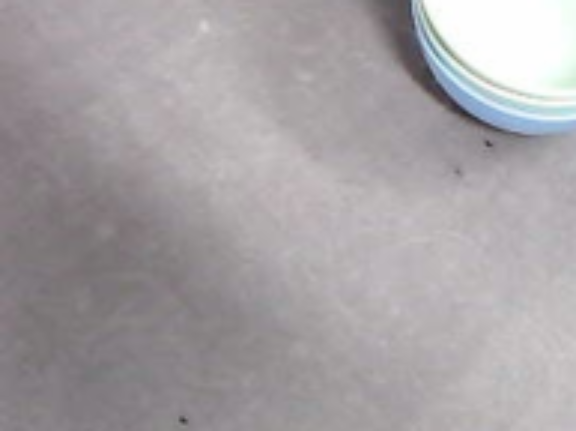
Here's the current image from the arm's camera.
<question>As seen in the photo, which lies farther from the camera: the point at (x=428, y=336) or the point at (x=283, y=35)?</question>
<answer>The point at (x=283, y=35) is the farther one.</answer>
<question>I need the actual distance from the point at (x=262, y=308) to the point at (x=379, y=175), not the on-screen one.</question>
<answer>Around 9.6 cm.</answer>
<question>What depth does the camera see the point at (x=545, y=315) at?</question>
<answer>The depth is 48.2 cm.</answer>
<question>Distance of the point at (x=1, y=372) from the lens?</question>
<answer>Estimated at 48.6 cm.</answer>
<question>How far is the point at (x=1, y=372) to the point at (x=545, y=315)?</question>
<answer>Just about 26.8 cm.</answer>
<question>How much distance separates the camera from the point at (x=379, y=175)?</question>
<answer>I'd say 51.7 cm.</answer>
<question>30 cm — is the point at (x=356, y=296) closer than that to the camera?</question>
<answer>no</answer>
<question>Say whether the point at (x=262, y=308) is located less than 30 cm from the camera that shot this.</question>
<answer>no</answer>
